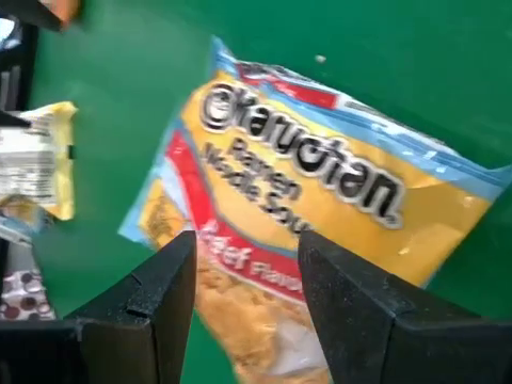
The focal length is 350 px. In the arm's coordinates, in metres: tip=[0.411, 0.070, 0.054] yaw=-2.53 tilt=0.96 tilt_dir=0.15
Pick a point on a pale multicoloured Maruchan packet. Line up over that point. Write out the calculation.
Pale multicoloured Maruchan packet: pixel (332, 203)
Where the gripper would land: (343, 240)
Offset right in the picture: about 0.006 m (as if seen from straight overhead; perspective puts the point's pixel left of the landing spot)
Offset up in the picture: about 0.015 m
Picture right, in the arm's axes = (cos(yaw), sin(yaw)) = (cos(-2.53), sin(-2.53)) = (-0.819, -0.574)
Picture up, in the arm's axes = (-sin(yaw), cos(yaw)) = (0.574, -0.819)
Move = offset right * picture right + offset up * picture up = 0.006 * (-0.819, -0.574) + 0.015 * (0.574, -0.819) = (0.004, -0.016) m
Goal = tip + move = (0.411, 0.070) + (0.004, -0.016) = (0.415, 0.054) m
Length of the move = sqrt(0.004^2 + (-0.016)^2) = 0.016 m
Lined up to begin with (within 0.02 m)? 0.016 < 0.02, so yes
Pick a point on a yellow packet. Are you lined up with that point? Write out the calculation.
Yellow packet: pixel (28, 160)
Where the gripper would land: (343, 240)
Offset right in the picture: about -0.307 m
Offset up in the picture: about 0.054 m
Picture right, in the arm's axes = (cos(yaw), sin(yaw)) = (cos(-2.53), sin(-2.53)) = (-0.819, -0.574)
Picture up, in the arm's axes = (-sin(yaw), cos(yaw)) = (0.574, -0.819)
Move = offset right * picture right + offset up * picture up = -0.307 * (-0.819, -0.574) + 0.054 * (0.574, -0.819) = (0.282, 0.132) m
Goal = tip + move = (0.411, 0.070) + (0.282, 0.132) = (0.693, 0.202) m
Length of the move = sqrt(0.282^2 + 0.132^2) = 0.311 m
Lined up (within 0.02 m)? 0.311 >= 0.02, so no
